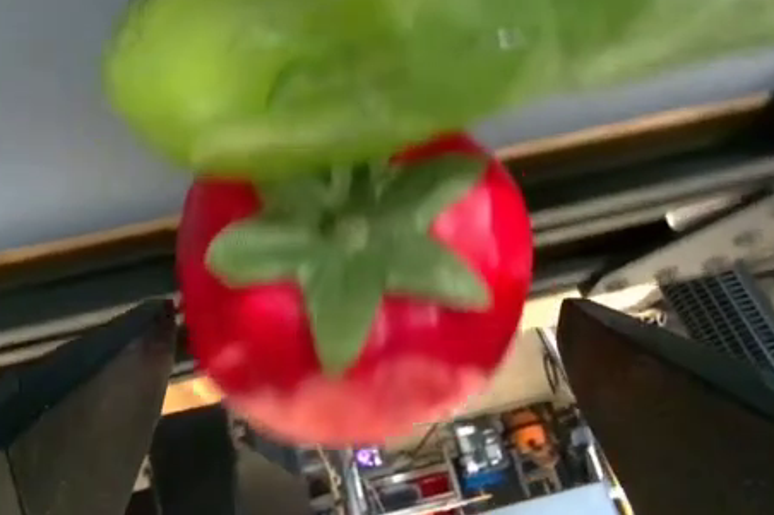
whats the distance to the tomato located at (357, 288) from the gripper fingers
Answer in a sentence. The tomato located at (357, 288) lies roughly 0.012 m from the fingertips.
